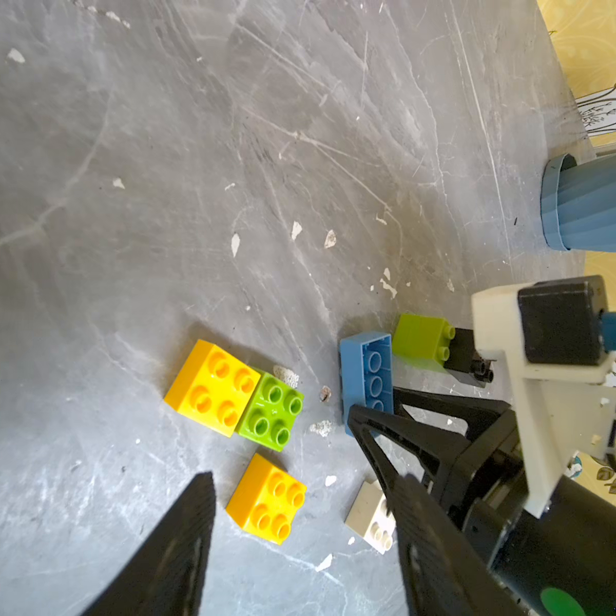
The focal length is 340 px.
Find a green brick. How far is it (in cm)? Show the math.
Position in the image: (274, 407)
Edges: (257, 442), (282, 382)
Apparent size = √((282 - 257)² + (442 - 382)²) = 65 px
Physical size ≈ 3.2 cm
Depth = focal length × physical size / apparent size = 340 × 3.2 / 65 = 16.7 cm
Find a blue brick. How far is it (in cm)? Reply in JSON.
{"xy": [366, 349], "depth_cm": 22.9}
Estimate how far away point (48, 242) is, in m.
0.13
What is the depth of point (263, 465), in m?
0.19
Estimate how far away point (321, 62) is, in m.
0.22
